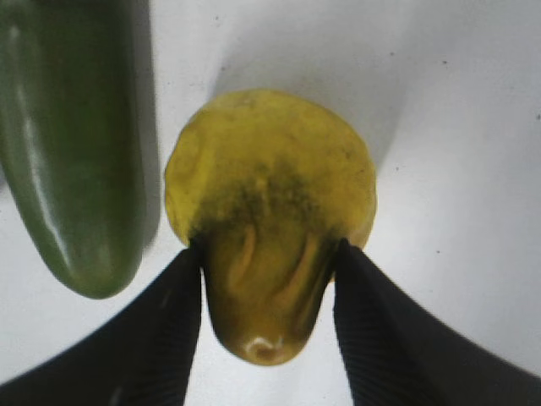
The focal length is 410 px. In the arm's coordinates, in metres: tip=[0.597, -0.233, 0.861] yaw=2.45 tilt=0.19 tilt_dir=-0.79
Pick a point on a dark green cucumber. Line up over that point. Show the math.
Dark green cucumber: pixel (72, 144)
Going straight down, the gripper lands at: (268, 274)
Offset right in the image: about -0.073 m
Offset up in the image: about 0.028 m
Image right, in the arm's axes = (cos(yaw), sin(yaw)) = (cos(2.45), sin(2.45)) = (-0.770, 0.638)
Image up, in the arm's axes = (-sin(yaw), cos(yaw)) = (-0.638, -0.770)
Move = offset right * image right + offset up * image up = -0.073 * (-0.770, 0.638) + 0.028 * (-0.638, -0.770) = (0.038, -0.068) m
Goal = tip + move = (0.597, -0.233) + (0.038, -0.068) = (0.635, -0.301) m
Distance to move = sqrt(0.038^2 + (-0.068)^2) = 0.078 m
Lined up before moving (within 0.02 m)? 0.078 >= 0.02, so no
